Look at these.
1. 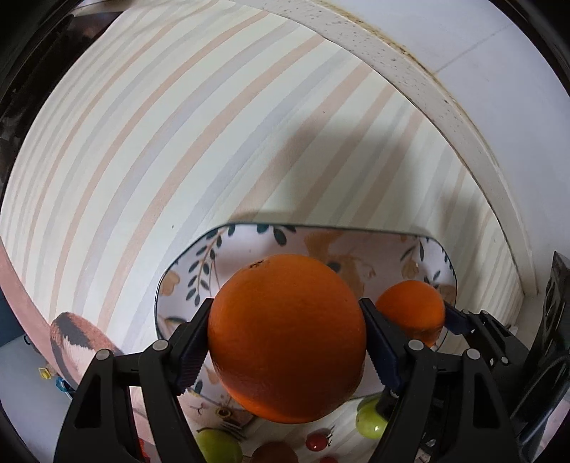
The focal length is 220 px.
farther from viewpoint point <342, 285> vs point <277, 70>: Point <277, 70>
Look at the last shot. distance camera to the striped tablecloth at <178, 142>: 151 mm
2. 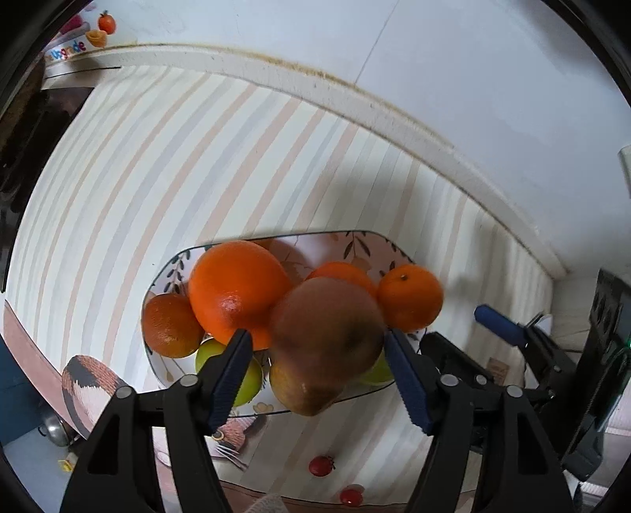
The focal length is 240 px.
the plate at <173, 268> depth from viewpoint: 186 mm
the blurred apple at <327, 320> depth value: 91 mm
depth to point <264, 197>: 235 mm
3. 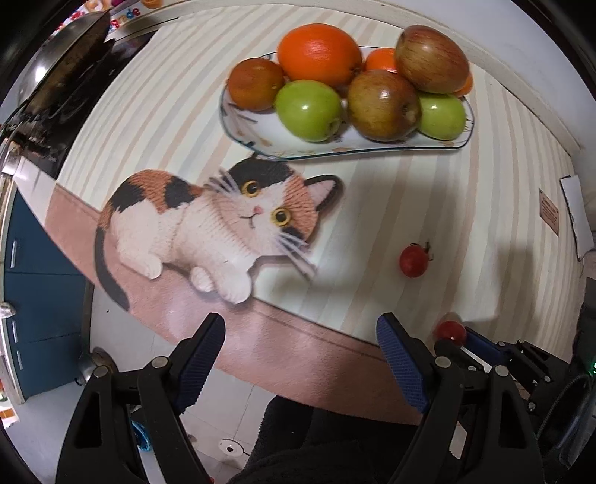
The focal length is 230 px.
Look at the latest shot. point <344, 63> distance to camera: 142 mm
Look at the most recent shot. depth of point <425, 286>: 184 mm
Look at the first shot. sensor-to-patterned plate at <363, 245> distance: 160 mm
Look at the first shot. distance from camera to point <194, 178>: 156 mm
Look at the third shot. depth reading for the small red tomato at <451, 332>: 160 mm
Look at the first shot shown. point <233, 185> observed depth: 161 mm
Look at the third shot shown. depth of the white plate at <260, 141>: 183 mm
